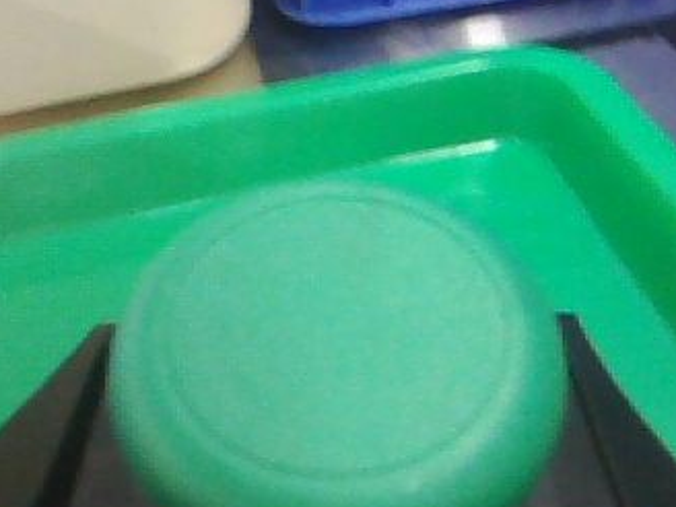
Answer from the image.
3D distance between the spot at 557,231 and the spot at 211,83:
17 cm
the spot at 613,143 depth (from camera):
32 cm
distance the spot at 627,229 to the spot at 176,25:
20 cm
